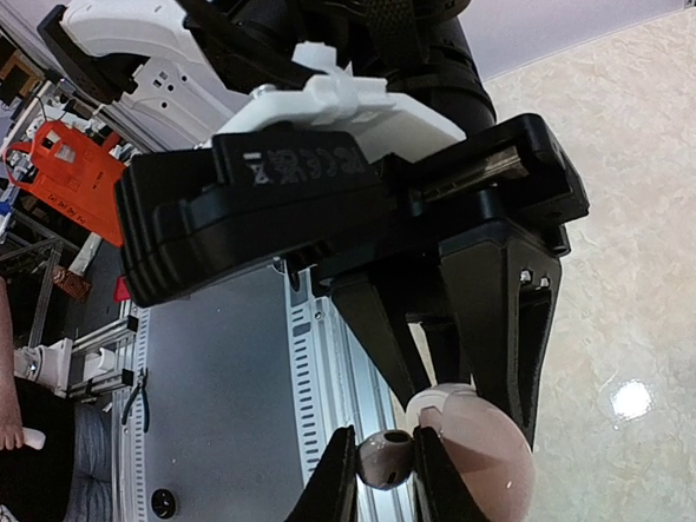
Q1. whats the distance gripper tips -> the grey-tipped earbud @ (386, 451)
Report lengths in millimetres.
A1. 9

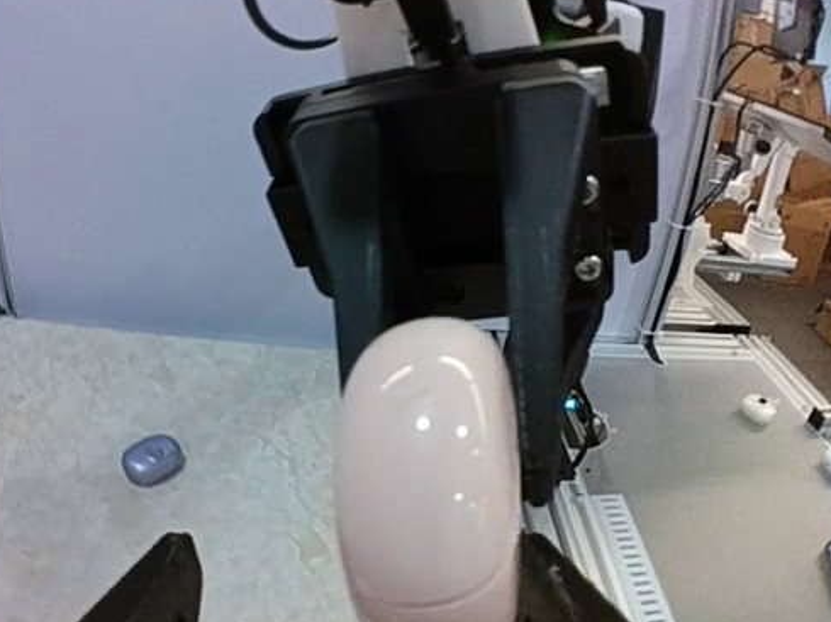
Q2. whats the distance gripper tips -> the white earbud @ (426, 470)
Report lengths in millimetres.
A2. 34

